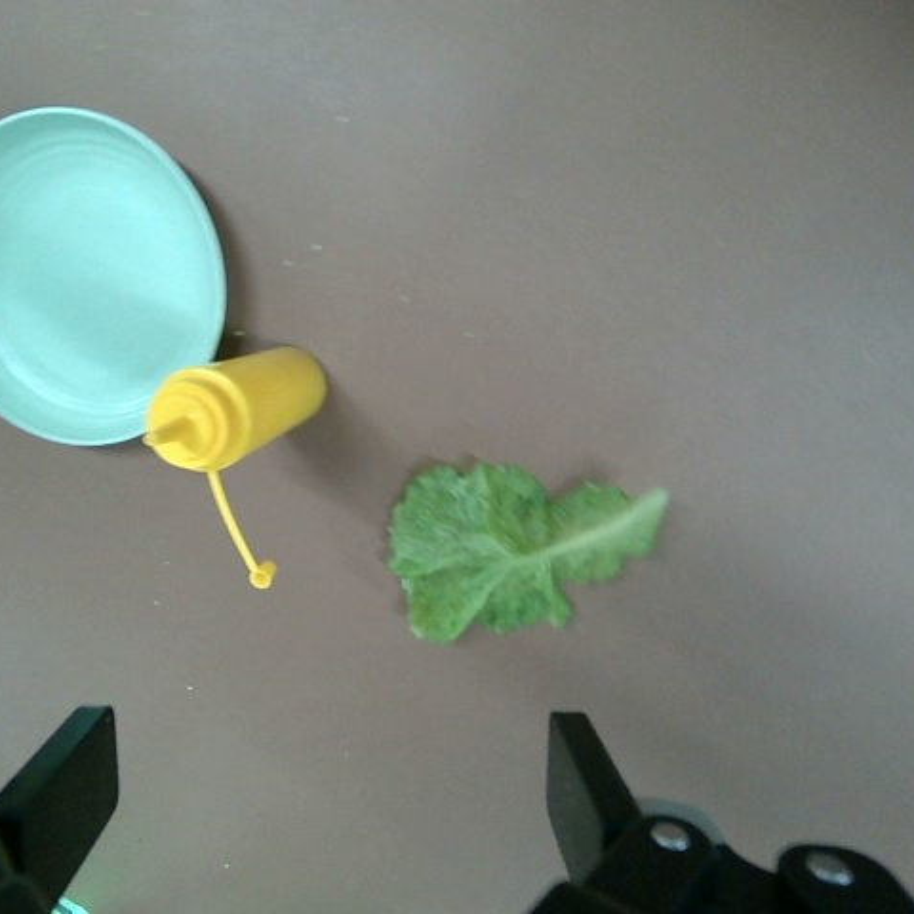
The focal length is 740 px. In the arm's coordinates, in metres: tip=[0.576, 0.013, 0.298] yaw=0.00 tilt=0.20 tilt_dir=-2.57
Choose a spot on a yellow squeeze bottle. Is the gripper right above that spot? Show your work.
Yellow squeeze bottle: pixel (219, 410)
Going straight down, the gripper lands at: (447, 449)
Error right in the picture ≈ -0.085 m
Error up in the picture ≈ 0.046 m
Picture right, in the arm's axes = (cos(yaw), sin(yaw)) = (cos(0.00), sin(0.00)) = (1.000, 0.000)
Picture up, in the arm's axes = (-sin(yaw), cos(yaw)) = (0.000, 1.000)
Move = error right * picture right + error up * picture up = -0.085 * (1.000, 0.000) + 0.046 * (0.000, 1.000) = (-0.085, 0.046) m
New position = tip + move = (0.576, 0.013) + (-0.085, 0.046) = (0.491, 0.059) m
Length of the move = sqrt((-0.085)^2 + 0.046^2) = 0.097 m
Lined up (within 0.02 m)? 0.097 >= 0.02, so no
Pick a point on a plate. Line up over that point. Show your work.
Plate: pixel (75, 275)
Going straight down, the gripper lands at: (447, 449)
Error right in the picture ≈ -0.235 m
Error up in the picture ≈ 0.108 m
Picture right, in the arm's axes = (cos(yaw), sin(yaw)) = (cos(0.00), sin(0.00)) = (1.000, 0.000)
Picture up, in the arm's axes = (-sin(yaw), cos(yaw)) = (0.000, 1.000)
Move = error right * picture right + error up * picture up = -0.235 * (1.000, 0.000) + 0.108 * (0.000, 1.000) = (-0.235, 0.108) m
New position = tip + move = (0.576, 0.013) + (-0.235, 0.108) = (0.341, 0.121) m
Length of the move = sqrt((-0.235)^2 + 0.108^2) = 0.259 m
Lined up before the move (within 0.02 m)? 0.259 >= 0.02, so no
